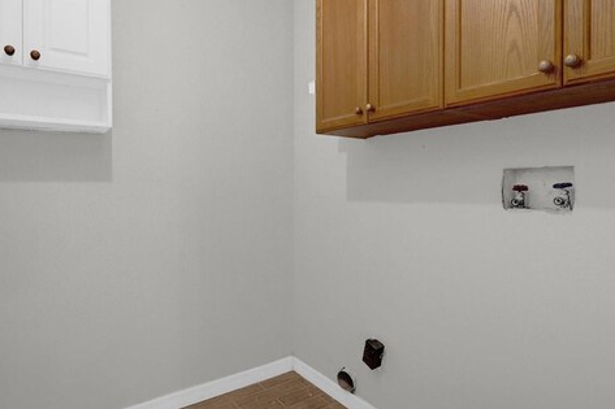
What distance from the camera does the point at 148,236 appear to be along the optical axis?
218cm

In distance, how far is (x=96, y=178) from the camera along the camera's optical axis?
1.98 meters

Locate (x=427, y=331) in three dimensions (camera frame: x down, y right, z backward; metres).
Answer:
(0.62, 0.57, -1.98)

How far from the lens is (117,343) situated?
6.84ft

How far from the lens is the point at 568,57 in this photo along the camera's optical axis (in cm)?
115

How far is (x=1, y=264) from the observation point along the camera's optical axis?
5.73 feet

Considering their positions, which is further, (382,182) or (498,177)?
(382,182)

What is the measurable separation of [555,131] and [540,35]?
1.40 ft

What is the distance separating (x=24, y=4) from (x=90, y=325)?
1.56m

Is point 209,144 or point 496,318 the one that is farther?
point 209,144

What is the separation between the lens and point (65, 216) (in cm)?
191

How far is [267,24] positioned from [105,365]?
231cm

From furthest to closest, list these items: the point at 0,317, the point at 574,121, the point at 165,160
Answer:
the point at 165,160 → the point at 0,317 → the point at 574,121

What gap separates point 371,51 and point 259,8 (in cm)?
120

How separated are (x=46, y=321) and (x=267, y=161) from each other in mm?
1567

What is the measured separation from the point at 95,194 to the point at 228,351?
129cm

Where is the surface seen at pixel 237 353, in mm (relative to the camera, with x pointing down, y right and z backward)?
(979, -468, -2566)

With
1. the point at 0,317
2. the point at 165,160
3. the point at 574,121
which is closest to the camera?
the point at 574,121

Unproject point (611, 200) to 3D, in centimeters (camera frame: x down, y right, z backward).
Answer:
(-1, 100, -140)

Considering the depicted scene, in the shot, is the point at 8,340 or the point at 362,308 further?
the point at 362,308

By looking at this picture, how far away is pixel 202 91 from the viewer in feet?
7.68

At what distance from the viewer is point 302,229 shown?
276 cm

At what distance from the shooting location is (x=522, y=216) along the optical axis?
1.62 m
